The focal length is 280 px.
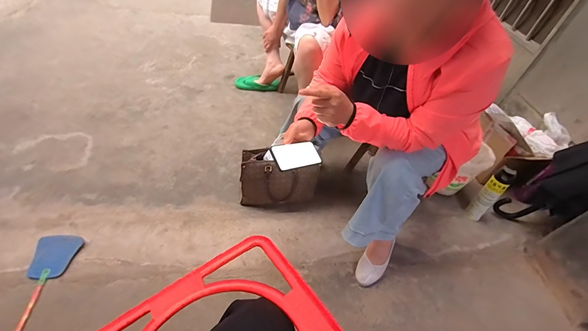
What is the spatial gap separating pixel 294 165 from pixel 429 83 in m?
0.375

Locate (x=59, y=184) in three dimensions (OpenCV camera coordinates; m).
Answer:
(-0.956, 0.078, 1.150)

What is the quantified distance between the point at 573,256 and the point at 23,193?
1994 mm

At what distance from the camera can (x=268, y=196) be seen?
3.656ft

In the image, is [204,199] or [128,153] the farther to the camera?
[128,153]

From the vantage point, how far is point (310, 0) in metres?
1.225

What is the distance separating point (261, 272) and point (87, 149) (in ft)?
3.302

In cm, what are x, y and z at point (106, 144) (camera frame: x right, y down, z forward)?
(-88.2, -10.0, 132.9)

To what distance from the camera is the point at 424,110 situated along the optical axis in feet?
2.183

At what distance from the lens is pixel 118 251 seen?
3.126 feet

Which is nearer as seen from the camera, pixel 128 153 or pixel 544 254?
pixel 544 254

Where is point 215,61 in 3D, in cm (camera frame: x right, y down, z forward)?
(-53.2, -70.1, 190.7)

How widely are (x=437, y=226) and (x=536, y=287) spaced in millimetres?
354

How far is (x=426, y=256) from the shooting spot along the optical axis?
1.034 meters

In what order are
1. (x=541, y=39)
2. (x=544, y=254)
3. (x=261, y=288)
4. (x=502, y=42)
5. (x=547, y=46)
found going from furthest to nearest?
(x=541, y=39), (x=547, y=46), (x=544, y=254), (x=502, y=42), (x=261, y=288)

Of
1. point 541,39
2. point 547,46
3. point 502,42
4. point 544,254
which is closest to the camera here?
point 502,42

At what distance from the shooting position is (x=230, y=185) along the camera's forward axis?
1218mm

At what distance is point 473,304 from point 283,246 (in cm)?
64.5

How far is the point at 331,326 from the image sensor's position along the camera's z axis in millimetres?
386

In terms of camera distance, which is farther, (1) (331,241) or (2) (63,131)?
(2) (63,131)

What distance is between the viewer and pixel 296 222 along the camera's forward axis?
1113 mm

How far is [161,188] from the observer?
3.865ft

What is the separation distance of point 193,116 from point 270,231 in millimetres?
828
